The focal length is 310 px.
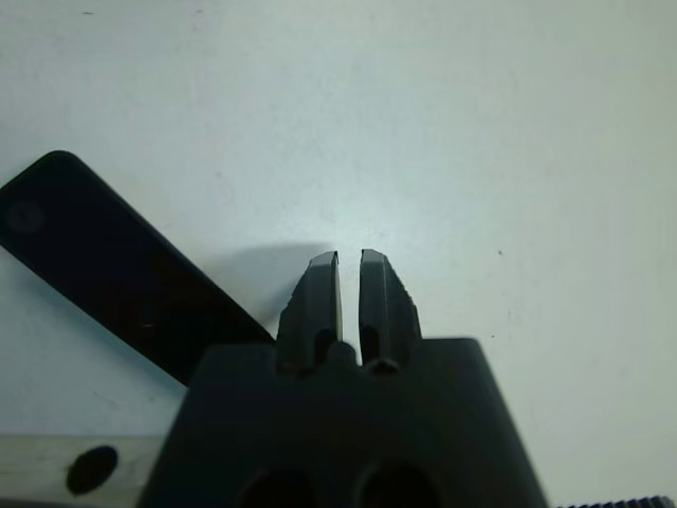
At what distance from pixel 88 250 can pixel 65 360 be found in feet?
0.12

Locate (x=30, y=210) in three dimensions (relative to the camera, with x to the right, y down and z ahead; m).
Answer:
(-0.084, -0.016, 0.081)

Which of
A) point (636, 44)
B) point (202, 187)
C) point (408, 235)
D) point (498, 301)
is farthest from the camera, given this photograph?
point (636, 44)

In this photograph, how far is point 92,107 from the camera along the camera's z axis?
91 mm

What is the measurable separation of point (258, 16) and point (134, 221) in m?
0.08

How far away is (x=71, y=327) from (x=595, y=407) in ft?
1.12

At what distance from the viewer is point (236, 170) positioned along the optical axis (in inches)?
4.38

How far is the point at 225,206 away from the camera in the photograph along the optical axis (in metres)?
0.11

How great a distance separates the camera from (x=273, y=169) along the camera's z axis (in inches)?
4.61

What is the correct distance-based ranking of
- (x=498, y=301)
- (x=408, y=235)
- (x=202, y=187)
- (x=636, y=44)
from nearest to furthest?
1. (x=202, y=187)
2. (x=408, y=235)
3. (x=498, y=301)
4. (x=636, y=44)

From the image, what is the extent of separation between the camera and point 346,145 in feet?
0.42

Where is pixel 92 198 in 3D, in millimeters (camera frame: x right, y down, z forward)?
(-72, -21, 87)

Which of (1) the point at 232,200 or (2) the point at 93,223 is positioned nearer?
(2) the point at 93,223

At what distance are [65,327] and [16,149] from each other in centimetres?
5.3

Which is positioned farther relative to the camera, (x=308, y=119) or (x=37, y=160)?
(x=308, y=119)

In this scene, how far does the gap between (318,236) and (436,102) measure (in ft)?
0.28

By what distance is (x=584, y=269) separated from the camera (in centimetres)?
22.1

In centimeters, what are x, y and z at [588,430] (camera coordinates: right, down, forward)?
(19.7, 13.1, 25.5)

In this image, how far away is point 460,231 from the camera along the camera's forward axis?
0.16 metres

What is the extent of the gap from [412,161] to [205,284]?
0.10 meters

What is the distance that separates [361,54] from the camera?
127 millimetres

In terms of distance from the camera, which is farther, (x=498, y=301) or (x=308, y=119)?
(x=498, y=301)

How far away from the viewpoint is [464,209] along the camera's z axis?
163 millimetres
